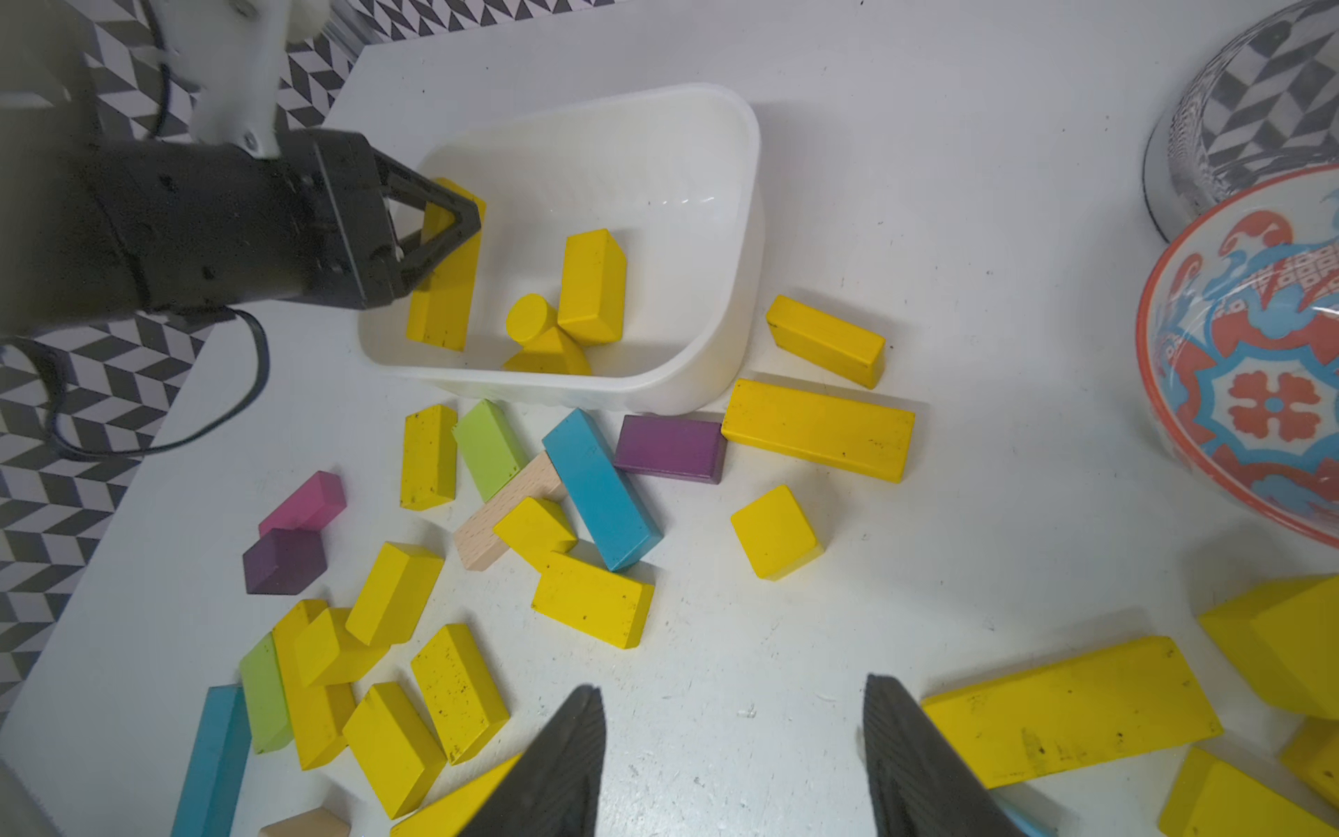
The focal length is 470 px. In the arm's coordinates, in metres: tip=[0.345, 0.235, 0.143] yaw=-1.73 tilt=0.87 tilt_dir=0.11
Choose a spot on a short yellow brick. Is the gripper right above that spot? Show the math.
Short yellow brick: pixel (457, 687)
Going straight down, the gripper lands at: (798, 661)
Error right in the image ≈ -0.181 m
Error up in the image ≈ -0.016 m
Image right, in the arm's axes = (cos(yaw), sin(yaw)) = (cos(-1.73), sin(-1.73)) = (-0.159, -0.987)
Image up, in the arm's axes = (-sin(yaw), cos(yaw)) = (0.987, -0.159)
Move = error right × image right + error up × image up = -0.181 × (-0.159, -0.987) + (-0.016) × (0.987, -0.159) = (0.013, 0.181) m
New position = tip + move = (0.345, 0.235) + (0.013, 0.181) = (0.358, 0.416) m
Length of the move = √(0.013² + 0.181²) = 0.181 m
Lined up (within 0.02 m)? 0.181 ≥ 0.02, so no
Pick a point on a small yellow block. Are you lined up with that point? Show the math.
Small yellow block: pixel (392, 745)
Going straight down, the gripper lands at: (798, 661)
Error right in the image ≈ -0.219 m
Error up in the image ≈ -0.044 m
Image right, in the arm's axes = (cos(yaw), sin(yaw)) = (cos(-1.73), sin(-1.73)) = (-0.159, -0.987)
Image up, in the arm's axes = (-sin(yaw), cos(yaw)) = (0.987, -0.159)
Move = error right × image right + error up × image up = -0.219 × (-0.159, -0.987) + (-0.044) × (0.987, -0.159) = (-0.009, 0.223) m
New position = tip + move = (0.345, 0.235) + (-0.009, 0.223) = (0.336, 0.458) m
Length of the move = √((-0.009)² + 0.223²) = 0.223 m
Lined up (within 0.02 m)? 0.223 ≥ 0.02, so no
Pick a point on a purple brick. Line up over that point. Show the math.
Purple brick: pixel (676, 448)
Going straight down, the gripper lands at: (798, 661)
Error right in the image ≈ -0.055 m
Error up in the image ≈ 0.096 m
Image right, in the arm's axes = (cos(yaw), sin(yaw)) = (cos(-1.73), sin(-1.73)) = (-0.159, -0.987)
Image up, in the arm's axes = (-sin(yaw), cos(yaw)) = (0.987, -0.159)
Move = error right × image right + error up × image up = -0.055 × (-0.159, -0.987) + 0.096 × (0.987, -0.159) = (0.103, 0.039) m
New position = tip + move = (0.345, 0.235) + (0.103, 0.039) = (0.448, 0.274) m
Length of the move = √(0.103² + 0.039²) = 0.110 m
Lined up to begin with (within 0.02 m)? 0.110 ≥ 0.02, so no
